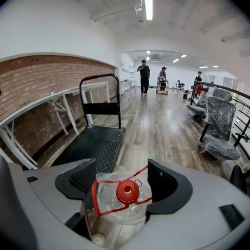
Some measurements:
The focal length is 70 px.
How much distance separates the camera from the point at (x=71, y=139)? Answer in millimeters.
It's about 1040mm away.
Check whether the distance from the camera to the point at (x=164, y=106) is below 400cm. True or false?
true
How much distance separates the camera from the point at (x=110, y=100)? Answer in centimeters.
That's 304cm.
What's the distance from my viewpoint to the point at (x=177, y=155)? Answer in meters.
0.76m.
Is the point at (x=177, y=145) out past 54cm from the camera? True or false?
true
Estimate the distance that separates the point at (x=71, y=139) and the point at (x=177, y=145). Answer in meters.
Just about 1.62m.
